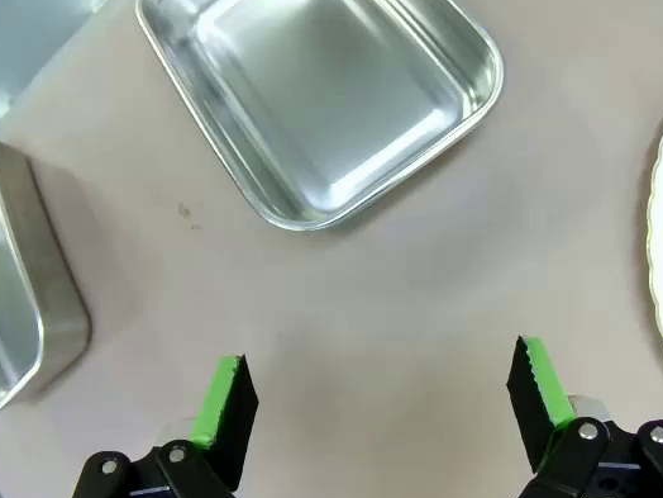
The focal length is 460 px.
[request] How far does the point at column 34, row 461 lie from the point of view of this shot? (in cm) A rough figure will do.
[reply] 28cm
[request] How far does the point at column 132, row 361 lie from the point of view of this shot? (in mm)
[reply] 266mm
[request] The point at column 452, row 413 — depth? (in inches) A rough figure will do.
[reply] 9in
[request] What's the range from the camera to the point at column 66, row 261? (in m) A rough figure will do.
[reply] 0.28m
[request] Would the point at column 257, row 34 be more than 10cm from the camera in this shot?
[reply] yes
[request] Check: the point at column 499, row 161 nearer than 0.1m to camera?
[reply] no
